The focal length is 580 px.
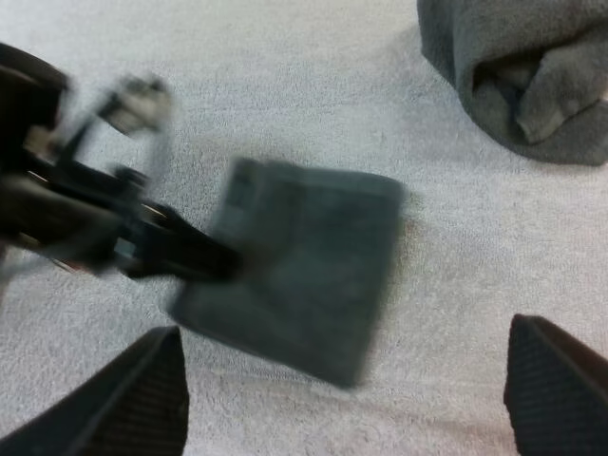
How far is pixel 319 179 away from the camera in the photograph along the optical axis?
1.579 feet

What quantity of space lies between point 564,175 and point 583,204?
1.06 inches

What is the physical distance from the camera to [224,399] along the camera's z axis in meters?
0.42

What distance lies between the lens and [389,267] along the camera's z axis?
43.1 centimetres

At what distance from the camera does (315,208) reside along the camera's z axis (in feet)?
1.54

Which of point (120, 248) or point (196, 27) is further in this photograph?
point (196, 27)

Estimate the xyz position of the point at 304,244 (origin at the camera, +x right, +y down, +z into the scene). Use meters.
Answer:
(-0.005, 0.006, 0.458)

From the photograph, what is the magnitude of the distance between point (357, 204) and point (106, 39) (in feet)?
1.20

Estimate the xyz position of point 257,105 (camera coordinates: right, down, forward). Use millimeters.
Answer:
(-49, -121, 535)

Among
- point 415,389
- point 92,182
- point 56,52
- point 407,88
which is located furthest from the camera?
point 56,52

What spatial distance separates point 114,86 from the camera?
599 mm

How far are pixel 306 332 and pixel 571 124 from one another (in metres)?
0.25

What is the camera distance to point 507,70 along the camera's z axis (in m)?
0.43

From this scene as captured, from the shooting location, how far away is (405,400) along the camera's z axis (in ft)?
1.27

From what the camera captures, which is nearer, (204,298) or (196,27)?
(204,298)

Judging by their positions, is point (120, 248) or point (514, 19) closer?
point (120, 248)

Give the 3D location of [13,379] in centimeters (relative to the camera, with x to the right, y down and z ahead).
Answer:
(-24.5, 11.8, 48.2)

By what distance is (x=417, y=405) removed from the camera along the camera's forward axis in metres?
0.38

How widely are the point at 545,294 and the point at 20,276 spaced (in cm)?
44.0

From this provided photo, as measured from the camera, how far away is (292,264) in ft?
1.49

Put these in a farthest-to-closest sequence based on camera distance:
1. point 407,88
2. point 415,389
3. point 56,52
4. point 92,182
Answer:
point 56,52 > point 407,88 > point 415,389 > point 92,182

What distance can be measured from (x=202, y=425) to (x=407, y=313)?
167 mm

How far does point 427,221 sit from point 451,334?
89 millimetres
